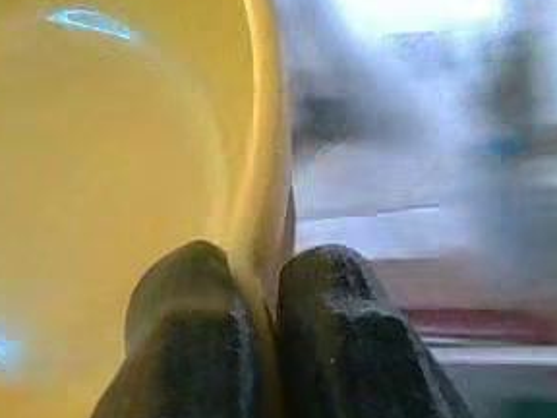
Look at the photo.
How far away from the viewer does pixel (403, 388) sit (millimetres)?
I'd say 66 mm.

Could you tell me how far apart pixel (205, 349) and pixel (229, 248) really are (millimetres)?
Somewhere around 21 mm.

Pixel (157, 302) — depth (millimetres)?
It's about 78 mm away.

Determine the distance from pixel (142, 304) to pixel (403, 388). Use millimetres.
I'd say 29 mm.

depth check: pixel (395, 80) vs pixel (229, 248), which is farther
Farther: pixel (395, 80)

